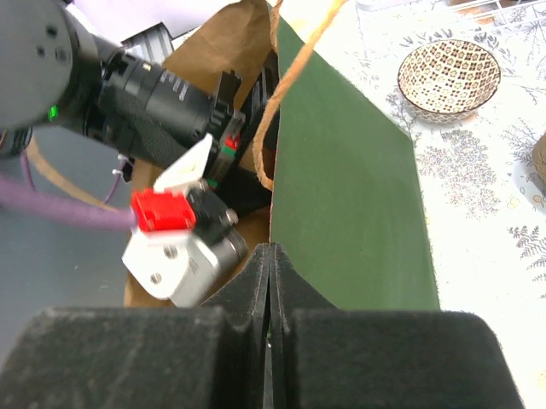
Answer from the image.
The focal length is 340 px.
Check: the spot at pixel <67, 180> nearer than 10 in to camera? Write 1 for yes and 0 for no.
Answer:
0
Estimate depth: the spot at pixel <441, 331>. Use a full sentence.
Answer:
The estimated depth of the spot at pixel <441, 331> from the camera is 1.3 in.
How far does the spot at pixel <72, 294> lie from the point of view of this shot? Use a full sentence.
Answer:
The depth of the spot at pixel <72, 294> is 19.5 in.
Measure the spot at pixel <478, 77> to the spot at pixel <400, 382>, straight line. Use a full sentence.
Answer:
The spot at pixel <478, 77> and the spot at pixel <400, 382> sit about 20.0 in from each other.
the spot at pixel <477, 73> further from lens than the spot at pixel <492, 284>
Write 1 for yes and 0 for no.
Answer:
1
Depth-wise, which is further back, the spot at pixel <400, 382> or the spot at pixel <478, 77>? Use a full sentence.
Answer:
Comparing the spot at pixel <400, 382> with the spot at pixel <478, 77>, the object at greater depth is the spot at pixel <478, 77>.
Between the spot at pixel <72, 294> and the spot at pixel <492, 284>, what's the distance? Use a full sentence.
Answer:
Between the spot at pixel <72, 294> and the spot at pixel <492, 284>, the distance is 22.1 in.
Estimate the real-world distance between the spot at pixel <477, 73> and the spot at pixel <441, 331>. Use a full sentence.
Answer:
The spot at pixel <477, 73> and the spot at pixel <441, 331> sit about 19.8 in from each other.
